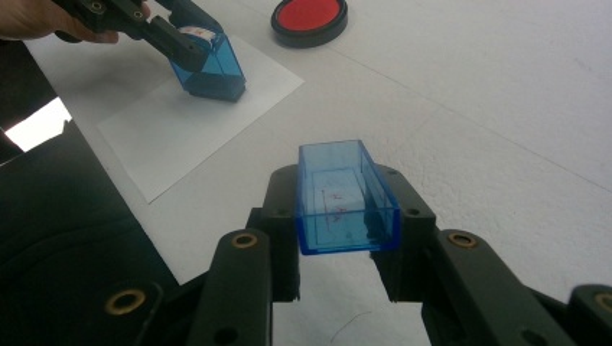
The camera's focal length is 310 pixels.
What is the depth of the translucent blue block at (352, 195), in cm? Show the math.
Real size ≈ 2.4 cm
Endpoints: (297, 199), (391, 193)
Size in the image = √((391 − 297)² + (199 − 193)²) = 94 px
Depth = focal length × real size / size in the image = 310 × 2.4 / 94 = 7.9 cm
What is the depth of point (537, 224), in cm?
16.3
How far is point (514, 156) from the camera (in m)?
0.185
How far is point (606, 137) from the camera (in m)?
0.180
